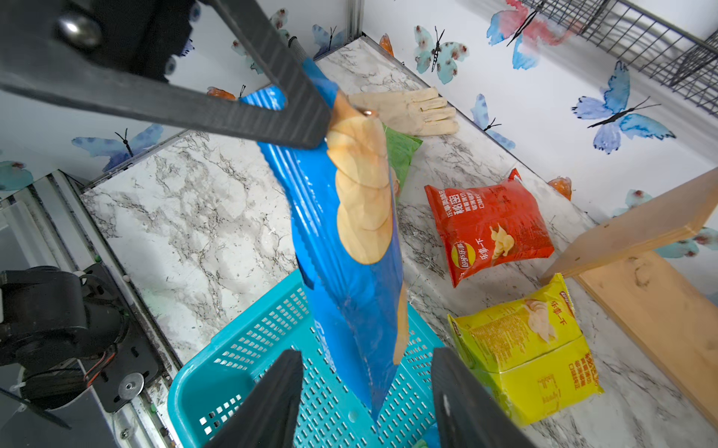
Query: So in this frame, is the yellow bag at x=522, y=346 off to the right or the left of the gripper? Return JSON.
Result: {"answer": "right"}
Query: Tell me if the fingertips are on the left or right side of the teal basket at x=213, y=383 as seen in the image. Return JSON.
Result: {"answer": "right"}
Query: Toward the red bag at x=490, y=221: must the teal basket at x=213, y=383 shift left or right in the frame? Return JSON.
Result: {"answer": "right"}
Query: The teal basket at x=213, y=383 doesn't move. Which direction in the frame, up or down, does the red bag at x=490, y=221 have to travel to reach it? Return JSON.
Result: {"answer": "down"}
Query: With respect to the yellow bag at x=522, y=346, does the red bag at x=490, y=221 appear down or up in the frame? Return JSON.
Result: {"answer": "up"}
